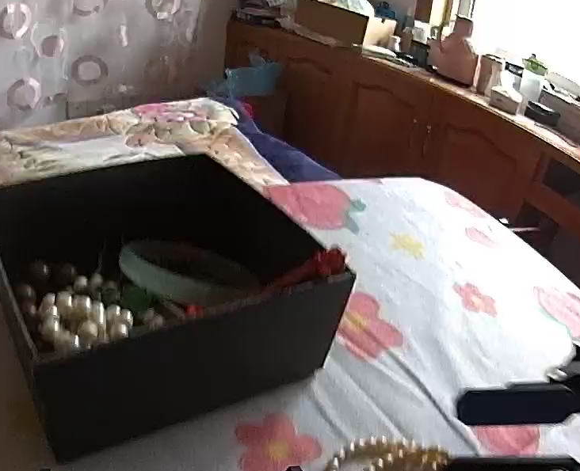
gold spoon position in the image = Not found.
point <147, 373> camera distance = 0.15m.
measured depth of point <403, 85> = 1.53m.
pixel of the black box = <173, 364>
